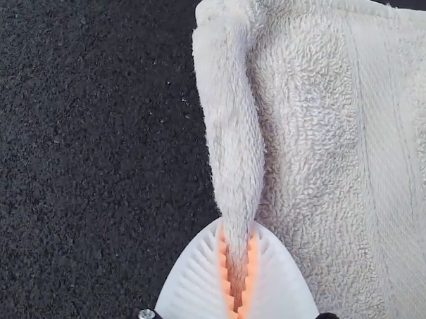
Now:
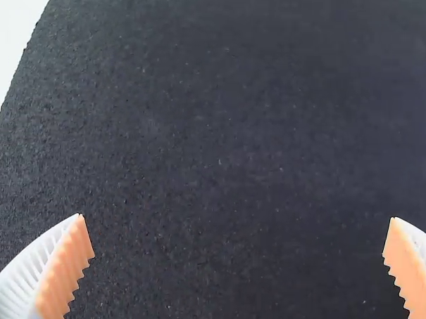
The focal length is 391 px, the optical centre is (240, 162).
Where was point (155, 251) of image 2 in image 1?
out of view
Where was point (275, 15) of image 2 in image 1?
out of view
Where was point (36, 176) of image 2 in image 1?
out of view
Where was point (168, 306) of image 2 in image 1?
out of view
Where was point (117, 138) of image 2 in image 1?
out of view
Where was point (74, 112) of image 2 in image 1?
out of view
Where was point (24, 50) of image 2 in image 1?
out of view
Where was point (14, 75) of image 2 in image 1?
out of view
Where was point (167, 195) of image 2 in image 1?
out of view
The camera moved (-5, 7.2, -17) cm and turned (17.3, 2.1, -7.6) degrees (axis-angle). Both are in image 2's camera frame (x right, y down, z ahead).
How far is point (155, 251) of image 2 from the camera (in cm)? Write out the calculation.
Same point in image 1: out of view, so can't triangulate
Depth by eye ≈ 21.3 cm
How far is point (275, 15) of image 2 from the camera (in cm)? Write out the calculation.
Same point in image 1: out of view, so can't triangulate
Depth by eye ≈ 35.3 cm
